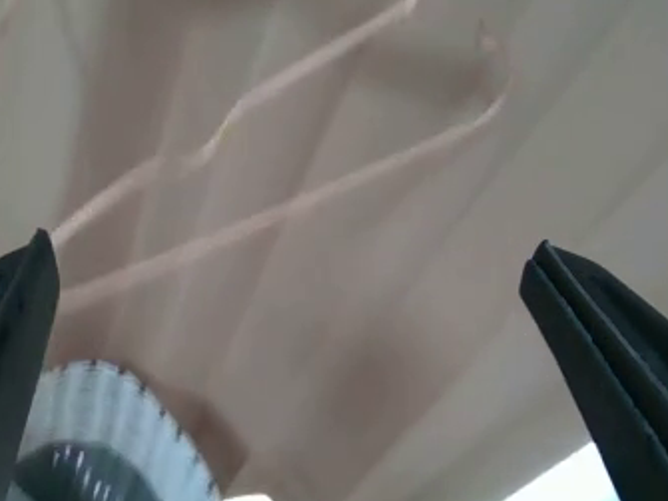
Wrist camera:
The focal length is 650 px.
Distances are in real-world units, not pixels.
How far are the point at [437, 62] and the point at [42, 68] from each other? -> They're about 0.36 m apart.
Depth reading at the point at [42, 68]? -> It's about 0.59 m away.
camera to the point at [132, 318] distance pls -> I'd say 0.83 m.
